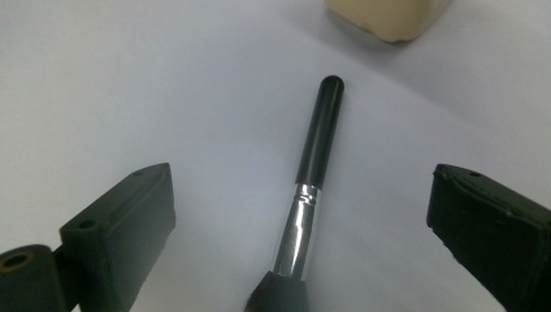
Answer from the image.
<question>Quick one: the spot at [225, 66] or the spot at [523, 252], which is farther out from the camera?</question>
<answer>spot at [225, 66]</answer>
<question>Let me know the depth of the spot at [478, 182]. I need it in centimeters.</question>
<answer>7.7</answer>
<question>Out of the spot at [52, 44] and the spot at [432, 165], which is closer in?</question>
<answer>spot at [432, 165]</answer>
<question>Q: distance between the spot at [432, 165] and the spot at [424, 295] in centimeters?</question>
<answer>7.4</answer>
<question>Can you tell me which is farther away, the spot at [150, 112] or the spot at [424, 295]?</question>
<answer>spot at [150, 112]</answer>
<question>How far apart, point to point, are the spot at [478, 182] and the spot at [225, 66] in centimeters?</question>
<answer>18.6</answer>
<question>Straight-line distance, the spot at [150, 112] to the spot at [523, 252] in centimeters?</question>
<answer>22.1</answer>
